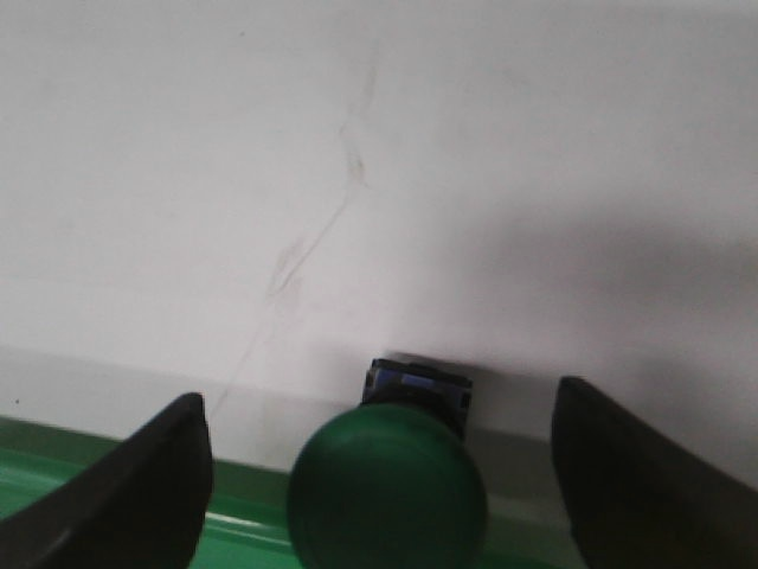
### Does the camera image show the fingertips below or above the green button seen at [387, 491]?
above

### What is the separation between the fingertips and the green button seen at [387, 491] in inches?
0.4

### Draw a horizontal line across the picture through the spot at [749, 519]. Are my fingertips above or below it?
above

